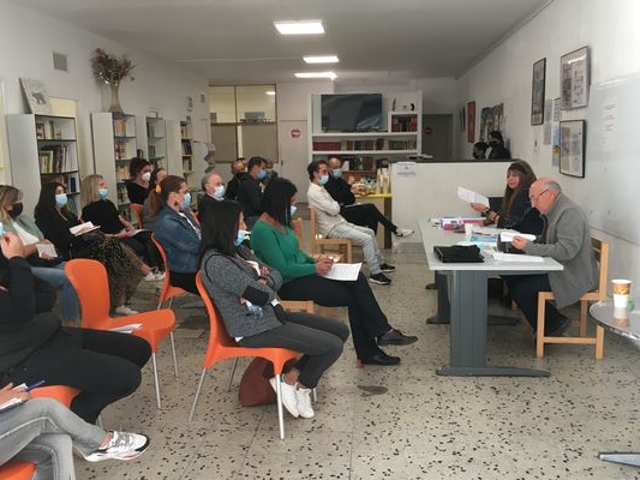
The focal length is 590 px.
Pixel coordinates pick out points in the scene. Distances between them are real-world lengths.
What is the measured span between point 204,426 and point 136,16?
18.2ft

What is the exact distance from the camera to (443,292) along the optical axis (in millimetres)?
4626

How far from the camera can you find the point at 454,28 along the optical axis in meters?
7.80

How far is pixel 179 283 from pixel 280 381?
156cm

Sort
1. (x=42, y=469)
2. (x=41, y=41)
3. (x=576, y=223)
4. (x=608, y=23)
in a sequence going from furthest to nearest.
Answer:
(x=41, y=41), (x=608, y=23), (x=576, y=223), (x=42, y=469)

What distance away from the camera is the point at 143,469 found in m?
2.64

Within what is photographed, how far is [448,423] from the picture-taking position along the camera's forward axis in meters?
2.98

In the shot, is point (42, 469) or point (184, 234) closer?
point (42, 469)

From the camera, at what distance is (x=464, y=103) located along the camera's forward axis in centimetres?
1248

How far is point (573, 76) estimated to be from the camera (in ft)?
17.3

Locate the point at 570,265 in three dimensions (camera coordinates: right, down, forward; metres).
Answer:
(1.61, 0.17, 3.73)

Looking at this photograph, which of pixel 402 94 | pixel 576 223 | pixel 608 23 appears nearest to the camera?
pixel 576 223

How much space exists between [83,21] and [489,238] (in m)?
5.81

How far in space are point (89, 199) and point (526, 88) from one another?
517cm

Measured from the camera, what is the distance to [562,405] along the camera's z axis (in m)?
3.14

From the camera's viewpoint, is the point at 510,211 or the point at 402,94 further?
the point at 402,94

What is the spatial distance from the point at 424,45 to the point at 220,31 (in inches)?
128

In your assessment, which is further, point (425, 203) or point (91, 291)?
point (425, 203)

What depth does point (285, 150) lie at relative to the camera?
14548mm

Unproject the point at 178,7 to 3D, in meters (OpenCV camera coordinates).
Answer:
(-1.56, -2.55, 6.48)

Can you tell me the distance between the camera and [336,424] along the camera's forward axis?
9.89ft

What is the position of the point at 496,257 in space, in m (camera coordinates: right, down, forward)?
(1.08, 0.11, 3.56)

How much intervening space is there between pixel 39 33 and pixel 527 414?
21.6 ft
